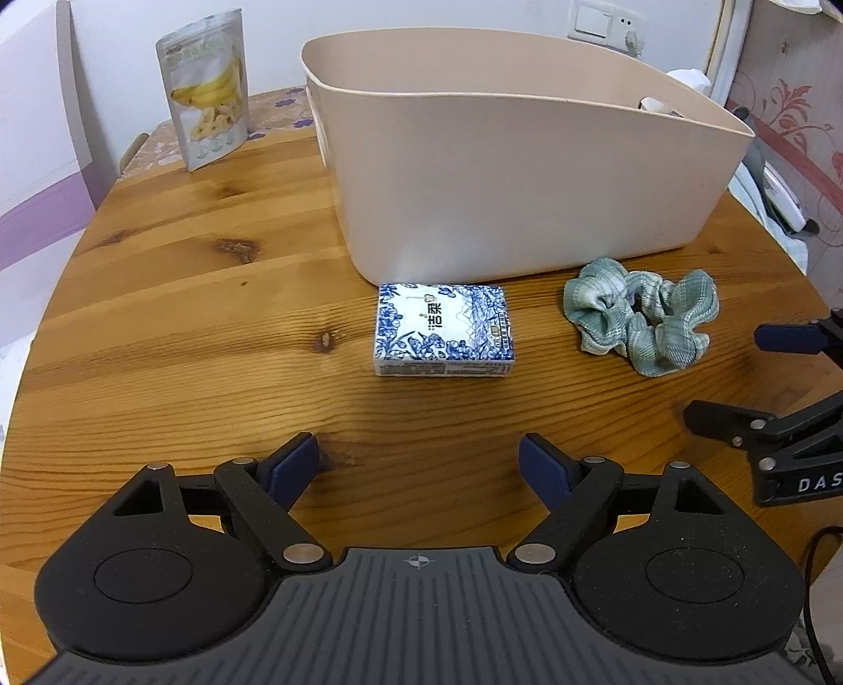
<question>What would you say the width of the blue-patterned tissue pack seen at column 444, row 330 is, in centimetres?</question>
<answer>About 6.3 centimetres across.</answer>
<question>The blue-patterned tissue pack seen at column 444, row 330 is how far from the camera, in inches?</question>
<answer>Maybe 7.0 inches.</answer>
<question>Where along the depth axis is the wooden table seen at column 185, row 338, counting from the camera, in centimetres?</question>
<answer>Maybe 20.0 centimetres.</answer>
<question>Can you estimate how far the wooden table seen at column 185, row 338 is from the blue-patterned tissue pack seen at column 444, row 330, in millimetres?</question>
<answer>Around 150 millimetres, point to point.</answer>
